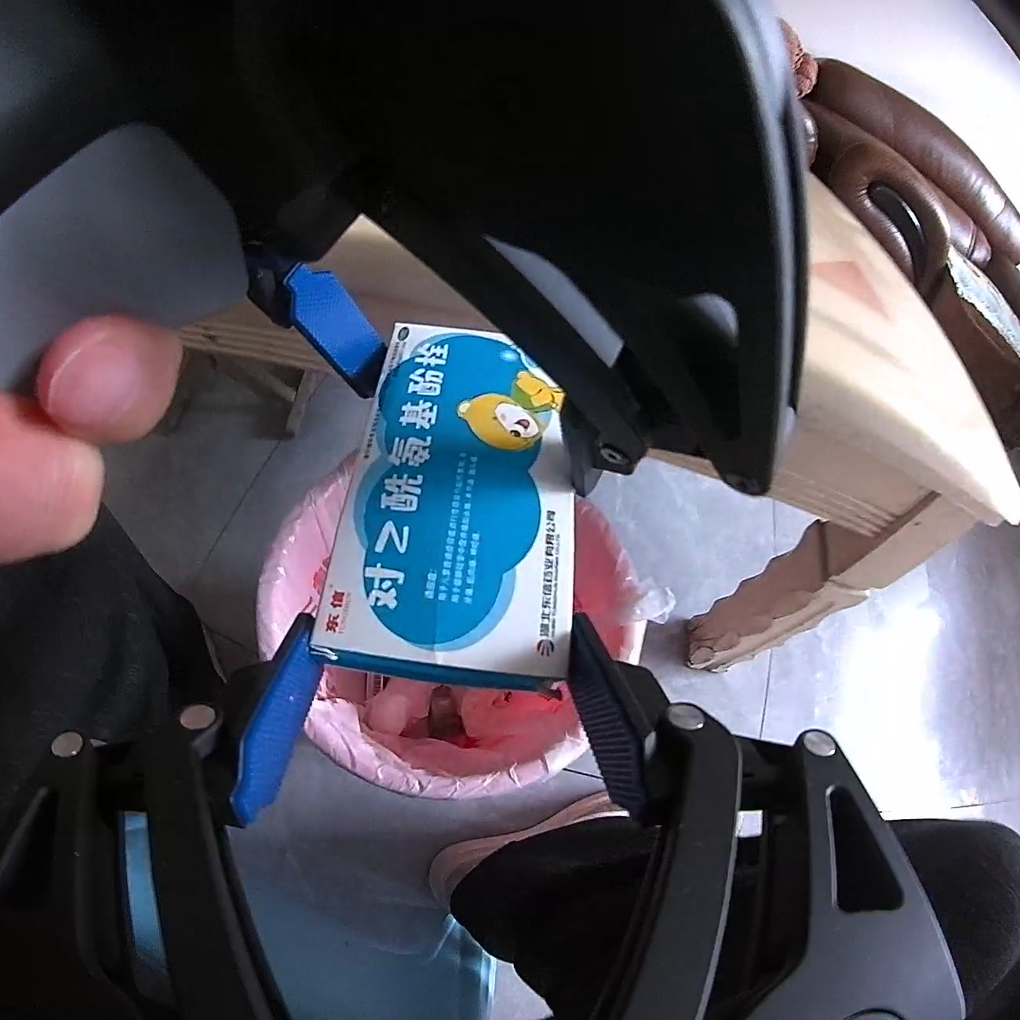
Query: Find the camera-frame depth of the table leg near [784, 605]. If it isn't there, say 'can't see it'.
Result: 370 millimeters
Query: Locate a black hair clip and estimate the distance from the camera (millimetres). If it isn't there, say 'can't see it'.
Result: can't see it
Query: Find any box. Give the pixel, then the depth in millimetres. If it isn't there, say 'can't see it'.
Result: [458, 519], 120 millimeters
